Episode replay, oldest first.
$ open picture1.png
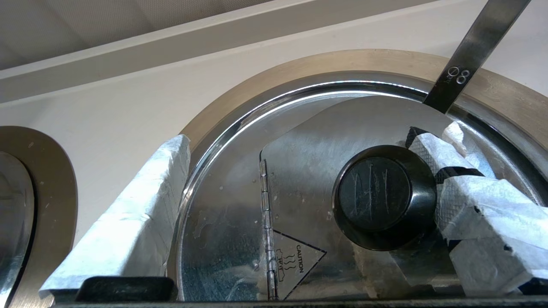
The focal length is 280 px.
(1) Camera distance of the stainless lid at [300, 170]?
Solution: 18.7 centimeters
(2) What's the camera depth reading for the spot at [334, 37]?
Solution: 24.5 centimeters
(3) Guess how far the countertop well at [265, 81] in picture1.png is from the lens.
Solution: 23.0 centimeters
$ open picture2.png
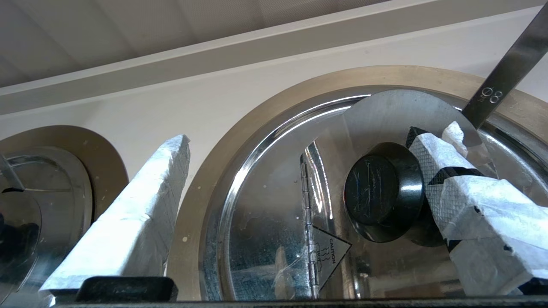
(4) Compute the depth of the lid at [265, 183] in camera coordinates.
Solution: 21.5 centimeters
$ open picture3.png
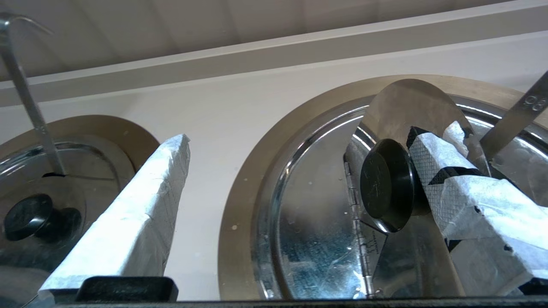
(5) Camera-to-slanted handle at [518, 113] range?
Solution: 18.9 centimeters
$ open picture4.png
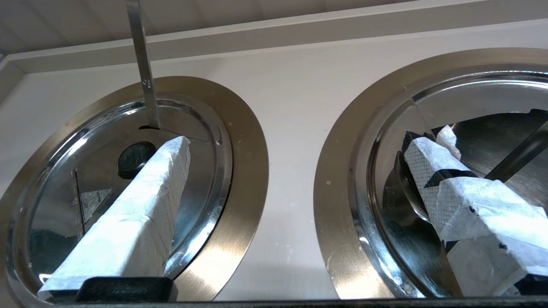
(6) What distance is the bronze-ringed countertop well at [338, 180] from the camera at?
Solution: 23.7 centimeters
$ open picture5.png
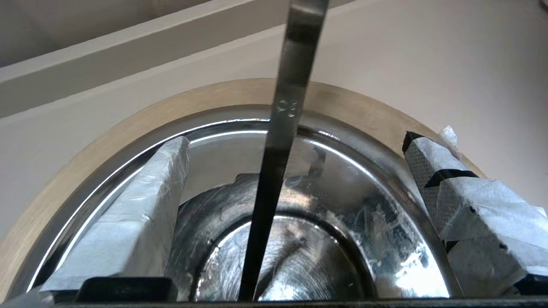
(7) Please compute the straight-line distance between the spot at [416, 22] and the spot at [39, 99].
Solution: 30.6 centimeters
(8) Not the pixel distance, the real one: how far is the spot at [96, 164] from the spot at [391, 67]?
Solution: 21.8 centimeters
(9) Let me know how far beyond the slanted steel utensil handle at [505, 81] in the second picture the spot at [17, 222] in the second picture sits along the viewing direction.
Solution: 9.5 centimeters
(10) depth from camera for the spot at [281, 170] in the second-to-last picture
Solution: 25.9 centimeters
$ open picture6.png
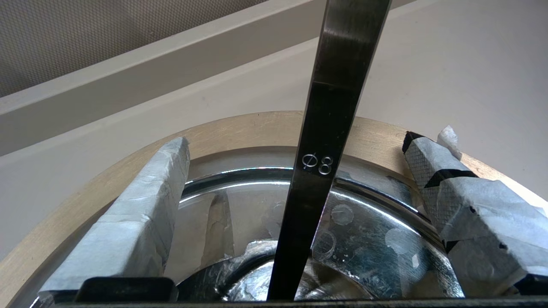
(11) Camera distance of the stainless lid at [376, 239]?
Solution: 12.0 centimeters
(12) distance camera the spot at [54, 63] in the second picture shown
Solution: 32.3 centimeters
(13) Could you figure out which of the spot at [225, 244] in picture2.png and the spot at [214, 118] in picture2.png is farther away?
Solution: the spot at [214, 118] in picture2.png
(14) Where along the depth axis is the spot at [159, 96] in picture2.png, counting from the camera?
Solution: 29.9 centimeters
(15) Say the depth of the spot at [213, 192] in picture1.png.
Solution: 19.4 centimeters
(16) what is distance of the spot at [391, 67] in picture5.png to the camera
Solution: 21.3 centimeters
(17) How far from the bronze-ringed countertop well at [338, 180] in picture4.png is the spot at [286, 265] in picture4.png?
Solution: 8.1 centimeters
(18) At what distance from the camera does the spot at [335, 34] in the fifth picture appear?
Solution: 22.6 centimeters
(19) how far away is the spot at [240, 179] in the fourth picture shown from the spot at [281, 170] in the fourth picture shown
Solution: 4.0 centimeters
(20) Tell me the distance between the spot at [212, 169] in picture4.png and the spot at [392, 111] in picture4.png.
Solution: 18.1 centimeters
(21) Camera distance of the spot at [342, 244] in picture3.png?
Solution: 19.5 centimeters
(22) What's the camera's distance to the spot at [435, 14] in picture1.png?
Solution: 23.3 centimeters
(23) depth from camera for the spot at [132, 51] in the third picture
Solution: 33.0 centimeters
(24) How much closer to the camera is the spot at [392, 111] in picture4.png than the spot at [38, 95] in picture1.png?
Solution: 4.2 centimeters
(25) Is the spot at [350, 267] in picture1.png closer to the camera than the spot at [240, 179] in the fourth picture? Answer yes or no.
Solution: yes
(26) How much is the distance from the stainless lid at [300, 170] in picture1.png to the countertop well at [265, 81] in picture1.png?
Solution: 8.8 centimeters
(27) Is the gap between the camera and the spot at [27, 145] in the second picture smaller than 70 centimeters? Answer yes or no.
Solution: yes
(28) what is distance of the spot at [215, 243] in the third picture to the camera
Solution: 21.5 centimeters
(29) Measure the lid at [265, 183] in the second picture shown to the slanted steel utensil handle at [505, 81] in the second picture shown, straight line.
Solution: 16.3 centimeters
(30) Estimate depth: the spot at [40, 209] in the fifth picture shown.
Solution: 16.1 centimeters
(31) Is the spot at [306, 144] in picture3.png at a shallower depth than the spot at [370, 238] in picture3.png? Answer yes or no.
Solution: no
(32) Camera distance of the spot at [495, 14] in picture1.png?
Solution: 12.4 centimeters
